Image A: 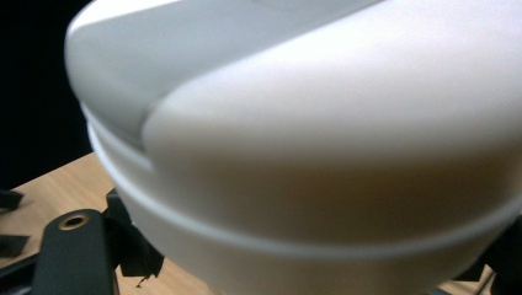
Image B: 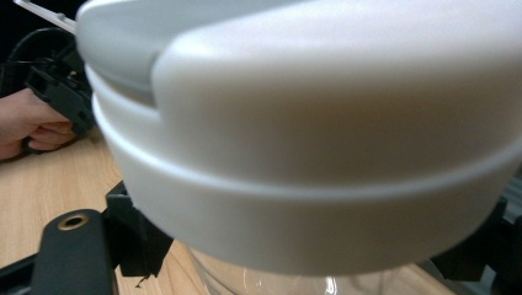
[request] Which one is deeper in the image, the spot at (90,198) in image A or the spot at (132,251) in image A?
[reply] The spot at (90,198) in image A
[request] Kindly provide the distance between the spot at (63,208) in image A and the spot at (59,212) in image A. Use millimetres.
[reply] 7 mm
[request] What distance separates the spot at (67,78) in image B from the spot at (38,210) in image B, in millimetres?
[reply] 137 mm
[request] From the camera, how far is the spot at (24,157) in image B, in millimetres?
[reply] 325 mm
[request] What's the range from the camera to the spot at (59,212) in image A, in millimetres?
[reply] 349 mm
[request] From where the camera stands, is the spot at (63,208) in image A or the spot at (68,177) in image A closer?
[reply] The spot at (63,208) in image A
